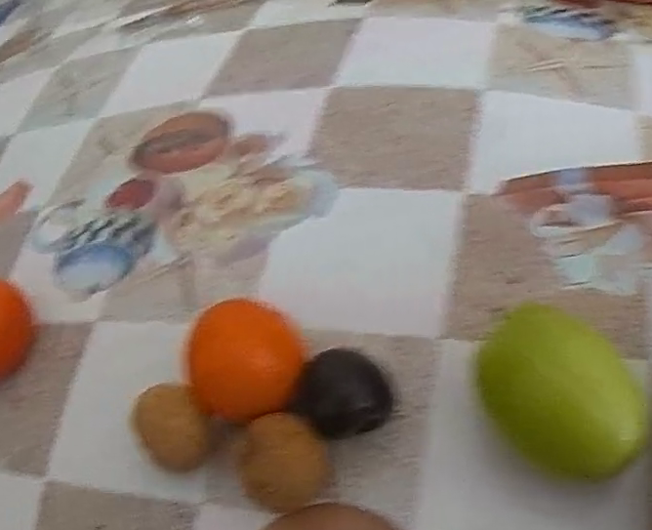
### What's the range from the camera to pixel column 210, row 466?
17.3 centimeters, roughly.

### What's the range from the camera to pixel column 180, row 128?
27.7 centimeters, roughly.

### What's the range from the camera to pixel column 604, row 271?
18.3 centimeters, roughly.

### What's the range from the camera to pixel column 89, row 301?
22.8 centimeters, roughly.

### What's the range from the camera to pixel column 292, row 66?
28.4 centimeters, roughly.

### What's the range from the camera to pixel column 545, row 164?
21.6 centimeters, roughly.

